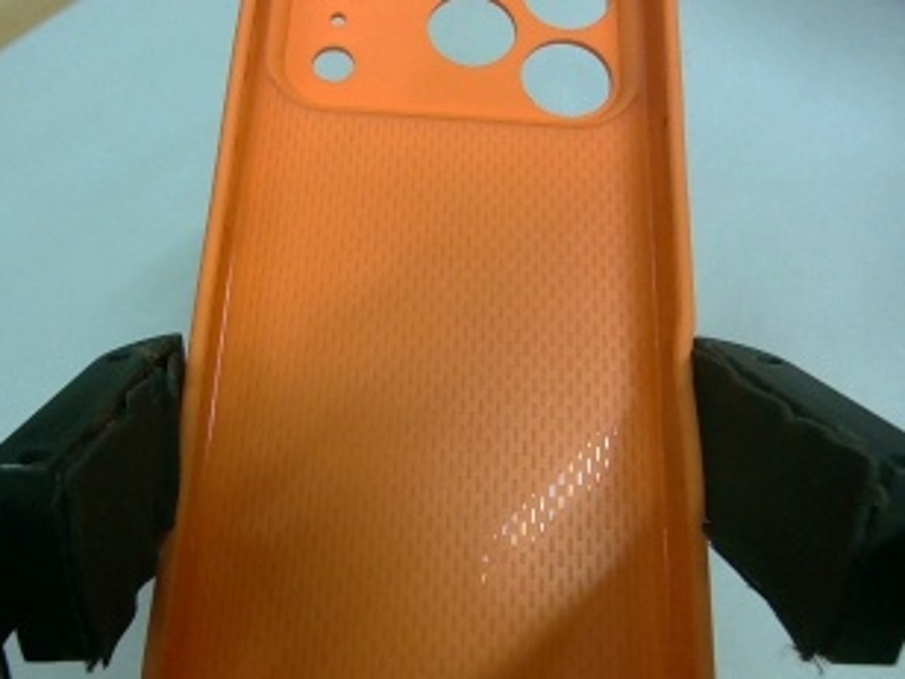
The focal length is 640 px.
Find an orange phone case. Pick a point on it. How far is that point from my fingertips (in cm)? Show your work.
Where the fingertips would meet: at (427, 395), depth ≈ 11.4 cm
Orange phone case: at (442, 383), depth ≈ 9.4 cm
Ahead = object depth - fingertip depth = 9.4 - 11.4 = -2.0 cm
Right of the fingertips ≈ 0.1 cm
Down from the fingertips ≈ -0.3 cm
Total distance = √(ahead² + right² + down²) = √((-2.0)² + 0.1² + (-0.3)²) = 2.0 cm
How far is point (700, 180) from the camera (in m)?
0.21
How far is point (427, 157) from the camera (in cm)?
10.2
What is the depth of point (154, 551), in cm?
8.0
